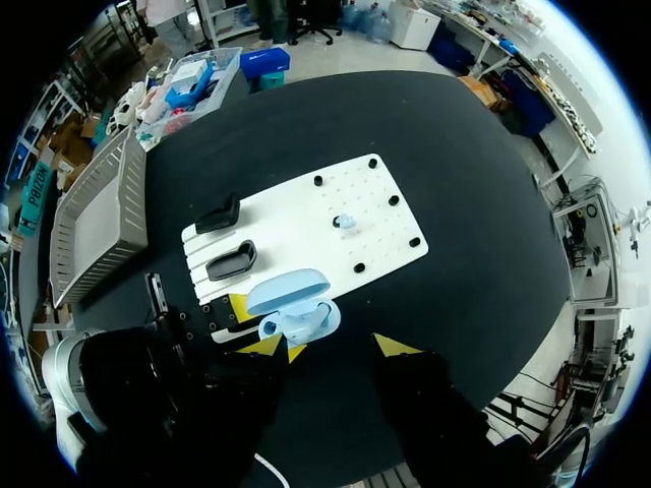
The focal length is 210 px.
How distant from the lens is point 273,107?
0.30 m

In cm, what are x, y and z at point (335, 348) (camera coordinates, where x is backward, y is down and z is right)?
(-24.1, 11.2, 0.6)

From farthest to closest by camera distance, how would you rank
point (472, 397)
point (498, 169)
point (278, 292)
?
point (498, 169) → point (472, 397) → point (278, 292)

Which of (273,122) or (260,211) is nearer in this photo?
(260,211)

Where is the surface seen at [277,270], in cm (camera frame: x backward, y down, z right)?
(-24.6, 1.8, -6.2)

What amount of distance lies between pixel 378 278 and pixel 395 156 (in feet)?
0.62

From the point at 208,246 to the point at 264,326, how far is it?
0.595 feet

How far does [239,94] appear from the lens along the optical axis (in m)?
0.54

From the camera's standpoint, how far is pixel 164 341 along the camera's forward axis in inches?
4.07

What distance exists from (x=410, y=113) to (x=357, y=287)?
1.092ft

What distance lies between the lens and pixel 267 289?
10.9 centimetres

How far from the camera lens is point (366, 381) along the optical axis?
0.24 m

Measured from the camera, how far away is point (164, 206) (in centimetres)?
25.8

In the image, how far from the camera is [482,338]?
25.5cm

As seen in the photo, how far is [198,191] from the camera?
26.5 cm

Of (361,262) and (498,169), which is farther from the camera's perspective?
(498,169)

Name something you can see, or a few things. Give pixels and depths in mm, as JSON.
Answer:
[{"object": "white pegboard", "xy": [306, 218], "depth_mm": 259}, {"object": "light-blue earbud", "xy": [346, 220], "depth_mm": 228}]

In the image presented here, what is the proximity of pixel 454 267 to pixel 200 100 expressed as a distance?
0.76m
